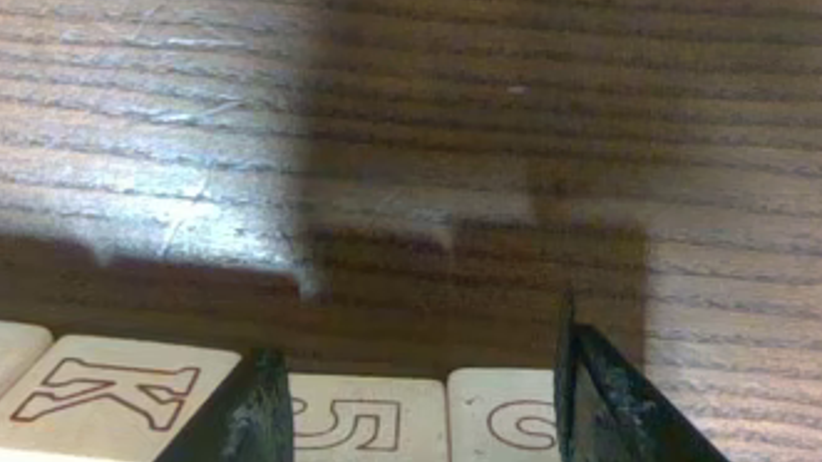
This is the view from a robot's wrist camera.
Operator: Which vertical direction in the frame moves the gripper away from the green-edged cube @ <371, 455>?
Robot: Up
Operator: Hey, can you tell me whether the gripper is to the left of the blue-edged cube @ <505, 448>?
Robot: Yes
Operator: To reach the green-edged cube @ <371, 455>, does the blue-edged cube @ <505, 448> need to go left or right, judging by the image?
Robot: Left
